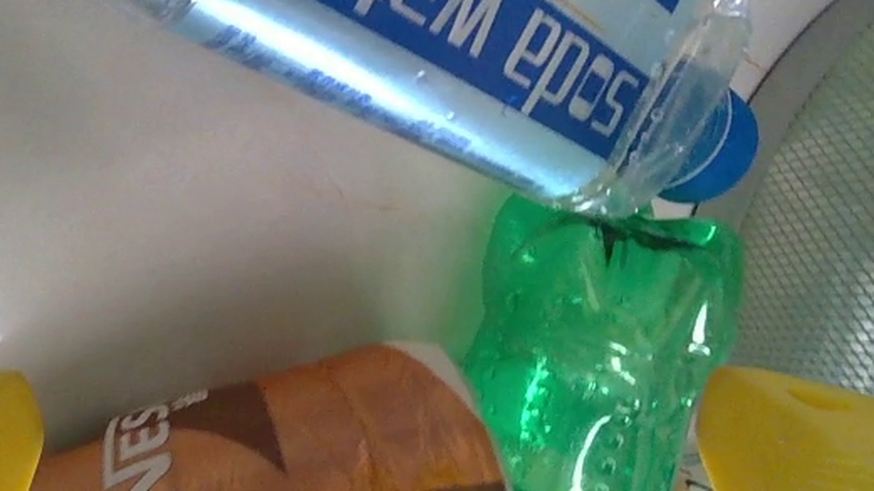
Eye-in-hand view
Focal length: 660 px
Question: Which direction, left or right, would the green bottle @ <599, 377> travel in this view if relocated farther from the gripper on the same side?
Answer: Right.

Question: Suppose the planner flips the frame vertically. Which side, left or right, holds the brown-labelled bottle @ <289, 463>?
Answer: Left.

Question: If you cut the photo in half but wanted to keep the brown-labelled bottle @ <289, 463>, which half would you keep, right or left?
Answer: Left.

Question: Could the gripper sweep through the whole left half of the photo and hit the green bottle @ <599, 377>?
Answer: No.

